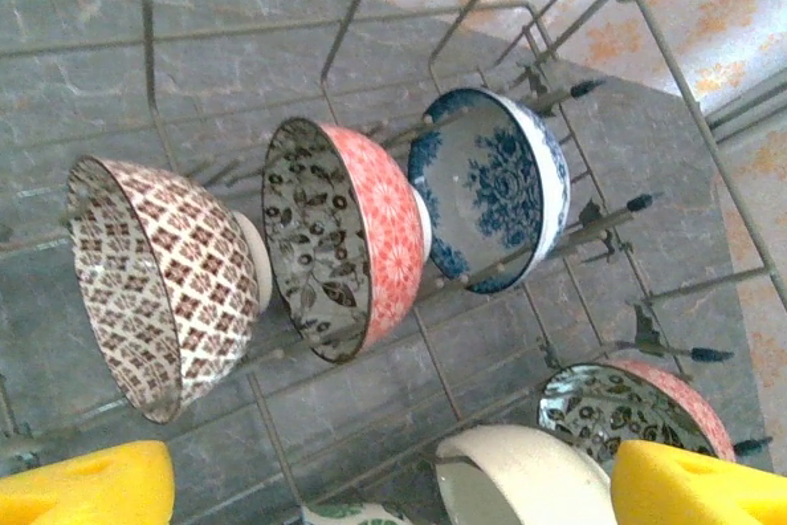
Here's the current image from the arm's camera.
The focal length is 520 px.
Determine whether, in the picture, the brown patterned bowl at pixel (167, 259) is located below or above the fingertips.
above

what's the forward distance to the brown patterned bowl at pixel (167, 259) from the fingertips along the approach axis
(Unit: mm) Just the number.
96

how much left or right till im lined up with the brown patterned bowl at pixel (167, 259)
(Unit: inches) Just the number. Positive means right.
-3.1

